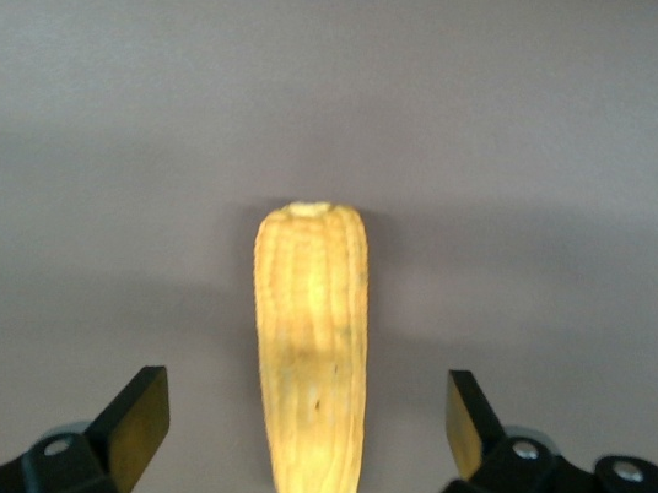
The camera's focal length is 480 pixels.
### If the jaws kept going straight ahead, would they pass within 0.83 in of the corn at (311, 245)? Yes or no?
no

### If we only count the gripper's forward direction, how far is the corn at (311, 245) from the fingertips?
0.034 m along the approach axis.

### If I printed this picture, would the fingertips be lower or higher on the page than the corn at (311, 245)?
The fingertips are lower in the picture.

